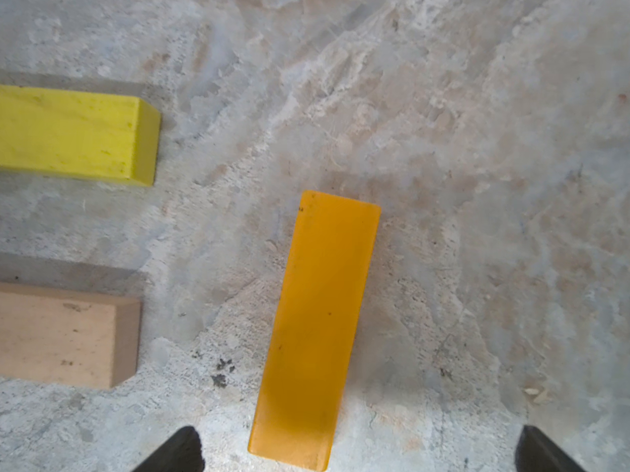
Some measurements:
Input: Say how the jaws should travel, in their own frame, to arrive at the yellow block near (x=315, y=322). Measure in mm.
Output: 14 millimetres left, 10 millimetres up and 36 millimetres forward
